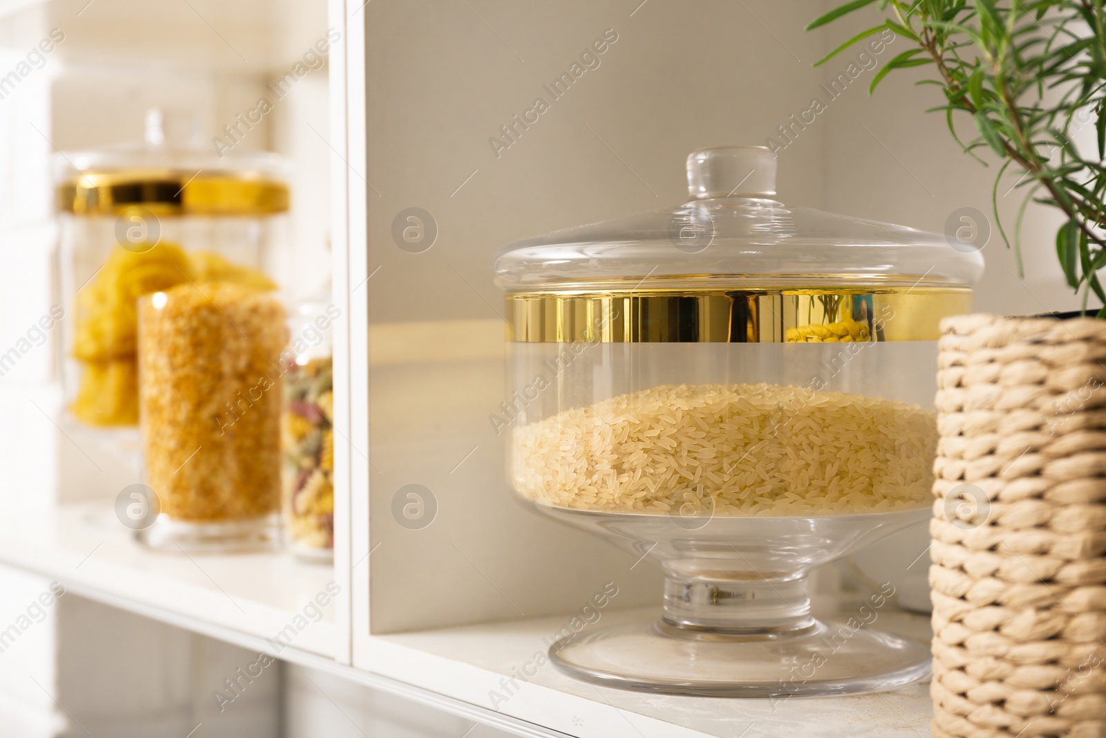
**Question:** How far from the white rice near x=730, y=454 is the glass pedestal base near x=742, y=660? In m, please.
**Answer:** 0.091m.

**Question:** What depth does the camera see the glass jar with rice near x=730, y=413 at? In m, please.
**Answer:** 0.632m.

**Question:** how much further back is the blurred glass jar near x=152, y=252 compared to the glass lid near x=735, y=243
In m, please.
**Answer:** 0.487m.

**Question:** In terms of distance to the camera, which is greater: the glass pedestal base near x=742, y=660 or the point at x=43, y=352?
**Answer:** The point at x=43, y=352.

**Question:** From the camera's viewpoint, is the point at x=368, y=2 closer in than the point at x=1080, y=571?
**Answer:** No.

**Question:** dist the glass lid near x=735, y=243 to the blurred glass jar near x=152, y=252? In m, please.
**Answer:** 0.605m.

